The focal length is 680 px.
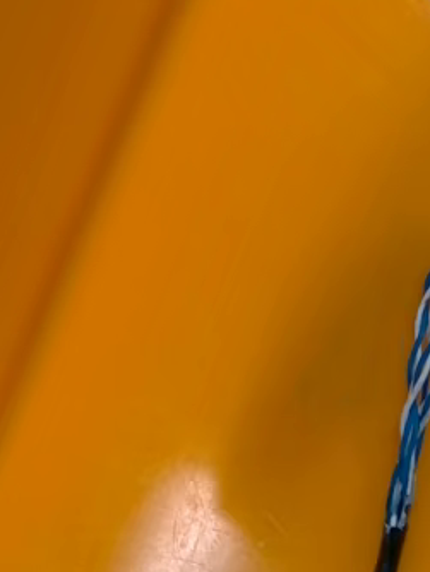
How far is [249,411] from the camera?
0.465ft

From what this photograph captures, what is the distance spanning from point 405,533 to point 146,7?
11.9 centimetres

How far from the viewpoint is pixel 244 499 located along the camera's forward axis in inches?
5.61

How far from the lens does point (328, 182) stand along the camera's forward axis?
5.37 inches

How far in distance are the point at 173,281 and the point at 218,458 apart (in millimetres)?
39

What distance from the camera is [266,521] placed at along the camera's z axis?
141 millimetres

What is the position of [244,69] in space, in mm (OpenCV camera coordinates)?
(6, -44, 141)

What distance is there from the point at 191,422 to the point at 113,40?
8.0 cm

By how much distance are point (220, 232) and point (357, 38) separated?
4.6cm

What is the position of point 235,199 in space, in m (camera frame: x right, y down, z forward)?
(0.004, -0.018, 0.142)

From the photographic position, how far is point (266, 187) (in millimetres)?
140

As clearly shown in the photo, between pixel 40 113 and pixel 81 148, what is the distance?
13 mm

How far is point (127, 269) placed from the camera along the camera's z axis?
5.84 inches

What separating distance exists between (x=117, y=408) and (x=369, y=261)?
63 millimetres

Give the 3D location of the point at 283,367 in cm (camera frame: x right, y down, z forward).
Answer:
(1.4, 1.7, 14.0)

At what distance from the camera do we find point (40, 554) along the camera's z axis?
0.156 m

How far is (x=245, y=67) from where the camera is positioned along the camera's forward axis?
0.141 metres

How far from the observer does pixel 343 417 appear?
136mm
